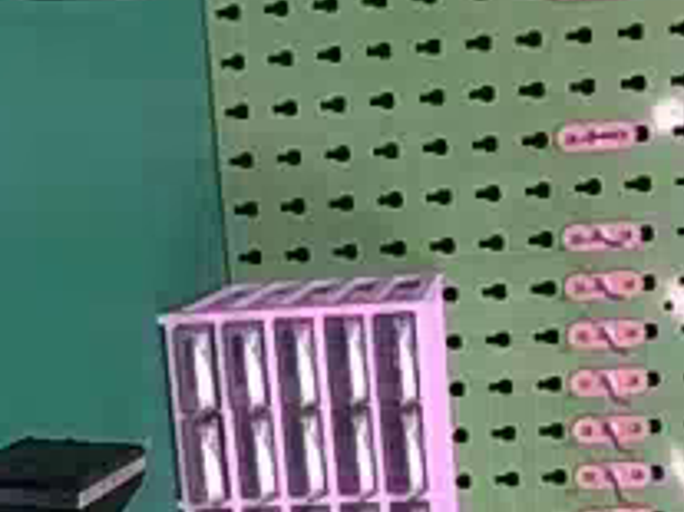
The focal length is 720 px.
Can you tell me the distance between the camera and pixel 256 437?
2.018 feet

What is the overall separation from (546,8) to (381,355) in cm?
36.8

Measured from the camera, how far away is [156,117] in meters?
0.634

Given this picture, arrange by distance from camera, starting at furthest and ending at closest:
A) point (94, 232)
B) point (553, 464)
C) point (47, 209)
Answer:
point (553, 464)
point (94, 232)
point (47, 209)

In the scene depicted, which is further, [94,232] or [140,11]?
[140,11]

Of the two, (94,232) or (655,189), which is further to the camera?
(655,189)

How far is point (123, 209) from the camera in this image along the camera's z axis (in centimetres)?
57.7

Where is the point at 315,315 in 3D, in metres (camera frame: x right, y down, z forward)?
(-0.019, 0.048, 0.597)

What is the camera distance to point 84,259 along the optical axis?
52.7 cm

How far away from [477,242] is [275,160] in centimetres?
22.0

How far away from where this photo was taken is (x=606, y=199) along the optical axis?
0.672 metres

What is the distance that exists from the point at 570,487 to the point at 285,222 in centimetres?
39.9

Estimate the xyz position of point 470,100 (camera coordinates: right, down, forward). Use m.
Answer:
(0.127, -0.154, 0.688)

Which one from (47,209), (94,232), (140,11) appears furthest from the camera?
(140,11)

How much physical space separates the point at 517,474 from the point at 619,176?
1.100 ft

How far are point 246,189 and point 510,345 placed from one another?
0.312 meters

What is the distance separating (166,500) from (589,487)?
1.329ft

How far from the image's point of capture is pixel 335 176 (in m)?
0.729

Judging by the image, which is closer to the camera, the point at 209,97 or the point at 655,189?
the point at 655,189

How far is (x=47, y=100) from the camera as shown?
0.491m

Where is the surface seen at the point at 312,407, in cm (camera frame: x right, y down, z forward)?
(-2.1, 12.3, 60.2)

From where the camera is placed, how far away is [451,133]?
697 mm

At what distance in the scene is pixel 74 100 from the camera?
1.695ft
